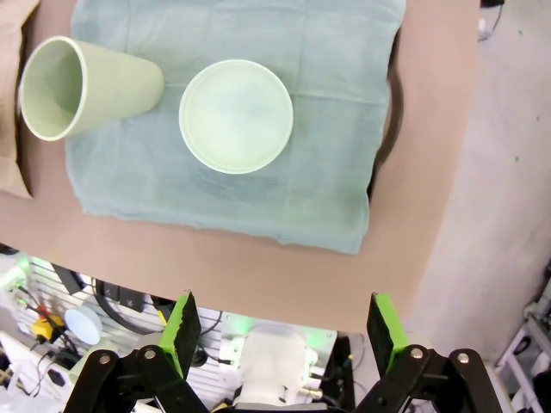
gripper opening for the pale green bowl	11.7 centimetres.
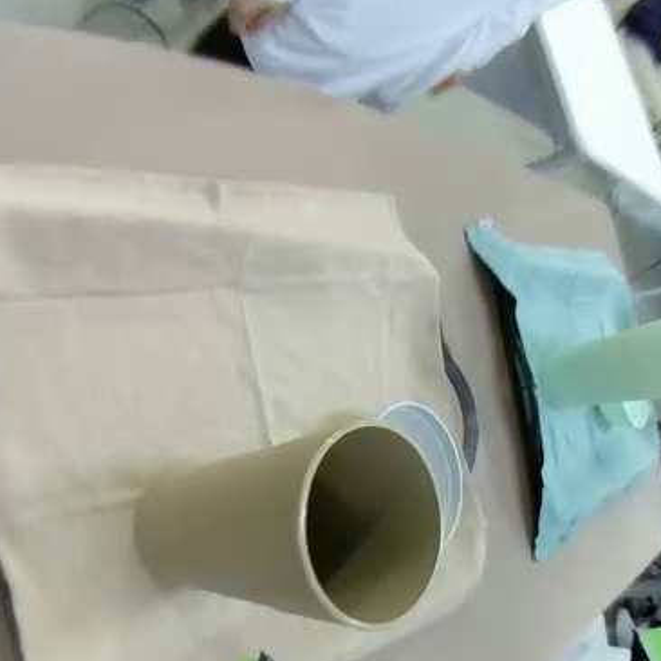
gripper opening for the tan cup	7.6 centimetres.
